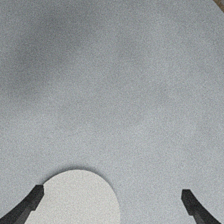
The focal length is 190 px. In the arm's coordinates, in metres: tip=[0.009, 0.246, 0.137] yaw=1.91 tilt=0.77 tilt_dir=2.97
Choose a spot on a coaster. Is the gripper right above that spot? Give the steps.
Coaster: at (74, 214)
Going straight down, the gripper lands at: (80, 194)
Error right in the image ≈ -0.005 m
Error up in the image ≈ -0.018 m
Image right, in the arm's axes = (cos(yaw), sin(yaw)) = (cos(1.91), sin(1.91)) = (-0.333, 0.943)
Image up, in the arm's axes = (-sin(yaw), cos(yaw)) = (-0.943, -0.333)
Move = error right · image right + error up · image up = -0.005 · (-0.333, 0.943) + (-0.018) · (-0.943, -0.333) = (0.019, 0.001) m
Goal = tip + move = (0.009, 0.246) + (0.019, 0.001) = (0.028, 0.247) m
Length of the move = √(0.019² + 0.001²) = 0.019 m
Lined up (within 0.02 m)? 0.019 < 0.02, so yes
